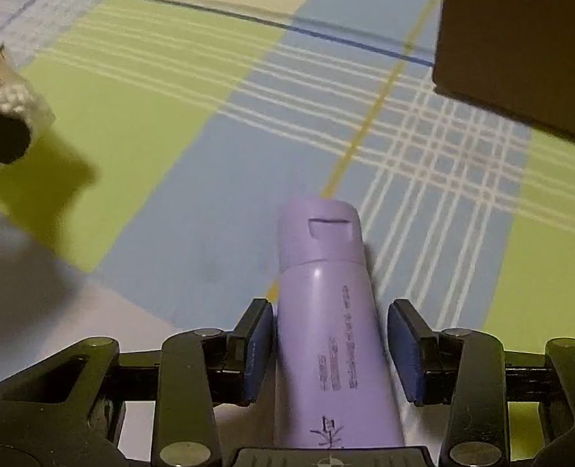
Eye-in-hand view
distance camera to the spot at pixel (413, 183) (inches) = 8
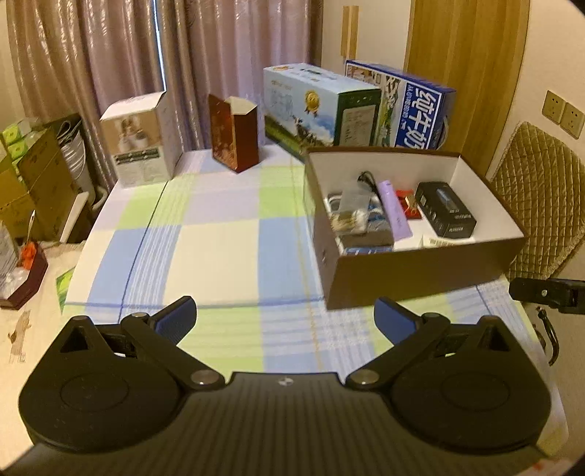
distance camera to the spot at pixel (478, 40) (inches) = 19
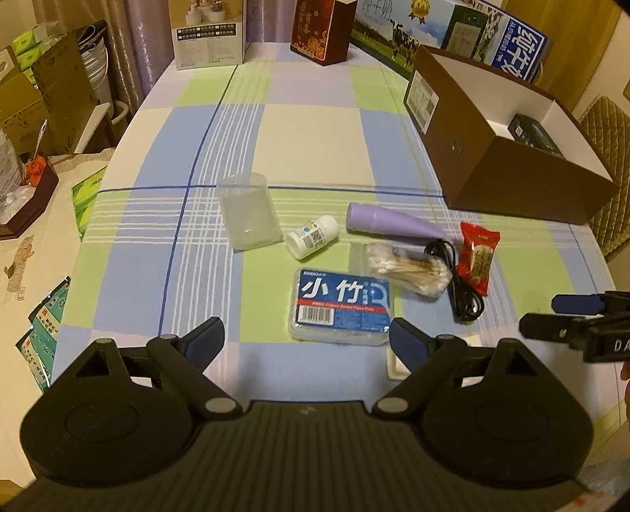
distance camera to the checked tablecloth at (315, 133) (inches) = 15
